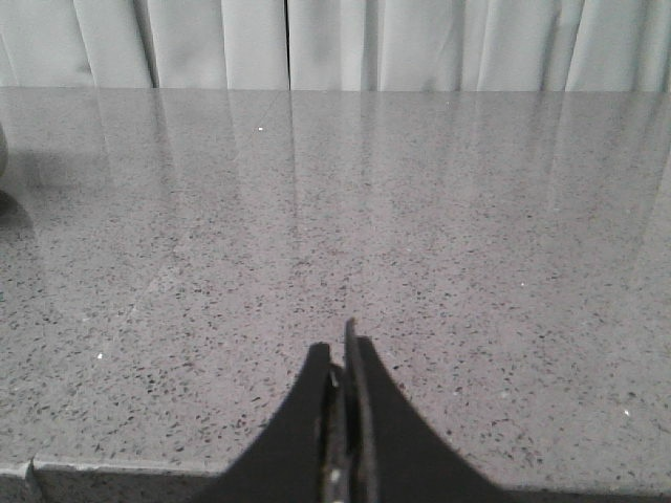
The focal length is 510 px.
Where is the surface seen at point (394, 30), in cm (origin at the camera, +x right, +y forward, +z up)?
(8.4, 69.8, 28.0)

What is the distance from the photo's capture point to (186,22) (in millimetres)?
712

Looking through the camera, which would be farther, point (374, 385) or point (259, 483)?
point (374, 385)

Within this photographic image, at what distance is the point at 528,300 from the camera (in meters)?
0.278

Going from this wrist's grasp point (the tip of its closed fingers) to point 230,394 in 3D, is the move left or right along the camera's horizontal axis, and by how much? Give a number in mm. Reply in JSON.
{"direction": "left", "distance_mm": 46}

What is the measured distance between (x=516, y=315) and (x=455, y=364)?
2.08 inches

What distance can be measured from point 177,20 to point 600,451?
0.711m

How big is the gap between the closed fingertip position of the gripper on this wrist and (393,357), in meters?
0.125

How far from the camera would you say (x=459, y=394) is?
0.712 ft

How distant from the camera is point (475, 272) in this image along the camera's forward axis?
0.993 ft

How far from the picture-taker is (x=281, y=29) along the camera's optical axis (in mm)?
705

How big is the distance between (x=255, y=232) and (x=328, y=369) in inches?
10.19

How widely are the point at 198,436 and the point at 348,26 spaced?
2.060 feet

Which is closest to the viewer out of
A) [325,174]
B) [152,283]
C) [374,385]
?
[374,385]

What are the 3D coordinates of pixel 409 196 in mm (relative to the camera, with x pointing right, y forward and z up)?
(60, 401, 33)

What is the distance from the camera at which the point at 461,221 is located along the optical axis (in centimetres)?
36.2

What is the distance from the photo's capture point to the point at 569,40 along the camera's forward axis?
2.285 feet

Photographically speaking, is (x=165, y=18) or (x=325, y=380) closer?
(x=325, y=380)

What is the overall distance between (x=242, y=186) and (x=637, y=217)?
296mm

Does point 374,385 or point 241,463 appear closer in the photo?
point 241,463

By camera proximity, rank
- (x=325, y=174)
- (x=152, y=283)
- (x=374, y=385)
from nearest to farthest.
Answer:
(x=374, y=385) → (x=152, y=283) → (x=325, y=174)

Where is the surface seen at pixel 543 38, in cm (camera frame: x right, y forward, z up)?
(28.1, 69.3, 26.8)

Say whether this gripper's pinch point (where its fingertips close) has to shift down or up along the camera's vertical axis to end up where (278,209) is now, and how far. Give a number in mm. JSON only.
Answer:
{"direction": "up", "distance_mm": 54}

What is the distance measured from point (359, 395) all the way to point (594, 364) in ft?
0.611

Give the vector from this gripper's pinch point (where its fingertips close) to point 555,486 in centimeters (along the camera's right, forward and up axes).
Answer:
(7.4, 6.3, -5.3)

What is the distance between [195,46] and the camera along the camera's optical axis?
727mm

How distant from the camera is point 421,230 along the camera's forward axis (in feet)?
1.150
